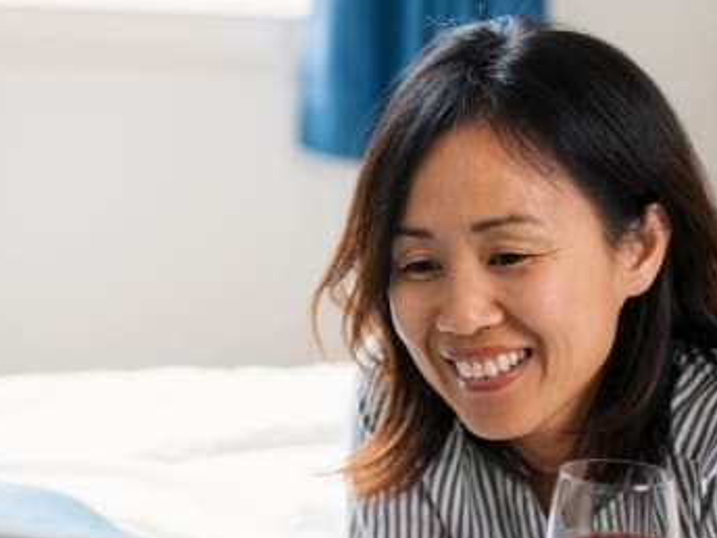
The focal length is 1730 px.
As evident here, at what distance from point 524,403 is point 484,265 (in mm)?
112

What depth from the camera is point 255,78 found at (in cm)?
368

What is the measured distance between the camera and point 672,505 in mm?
1059

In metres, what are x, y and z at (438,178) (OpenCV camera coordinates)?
(0.06, -0.07, 1.30)

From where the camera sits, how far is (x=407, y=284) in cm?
134

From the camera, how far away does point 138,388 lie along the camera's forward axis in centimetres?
260

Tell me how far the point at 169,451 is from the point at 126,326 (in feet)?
4.50

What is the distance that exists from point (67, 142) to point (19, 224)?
191mm

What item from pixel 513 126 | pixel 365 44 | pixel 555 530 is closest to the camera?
pixel 555 530

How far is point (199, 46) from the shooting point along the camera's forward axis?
11.9 ft

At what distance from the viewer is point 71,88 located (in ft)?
11.5

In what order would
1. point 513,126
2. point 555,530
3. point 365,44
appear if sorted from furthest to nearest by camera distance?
1. point 365,44
2. point 513,126
3. point 555,530

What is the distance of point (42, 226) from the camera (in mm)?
3496

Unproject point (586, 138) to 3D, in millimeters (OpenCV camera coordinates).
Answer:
(175, -100, 1332)

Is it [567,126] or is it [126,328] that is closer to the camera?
[567,126]

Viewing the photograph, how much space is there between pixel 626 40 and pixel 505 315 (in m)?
2.89

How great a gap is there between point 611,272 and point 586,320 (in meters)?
0.06

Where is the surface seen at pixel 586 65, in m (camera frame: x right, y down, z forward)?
(0.18, -0.16, 1.36)

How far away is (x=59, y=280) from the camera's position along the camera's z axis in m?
3.53

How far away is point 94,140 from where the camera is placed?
11.6 ft

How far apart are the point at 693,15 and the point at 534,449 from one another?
2870mm

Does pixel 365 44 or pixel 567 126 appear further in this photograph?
pixel 365 44

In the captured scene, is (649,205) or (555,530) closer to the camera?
(555,530)
